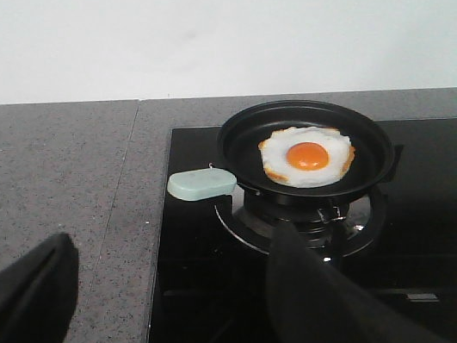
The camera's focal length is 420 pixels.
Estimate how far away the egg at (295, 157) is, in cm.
40.6
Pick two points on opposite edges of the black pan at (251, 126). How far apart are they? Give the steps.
Real size ~ 15.9 cm
Edge pixels: (219, 152), (393, 152)
Size in pixels = 393 - 219 = 174 px
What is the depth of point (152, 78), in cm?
68.3
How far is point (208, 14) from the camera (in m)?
0.616
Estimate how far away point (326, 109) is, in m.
0.464
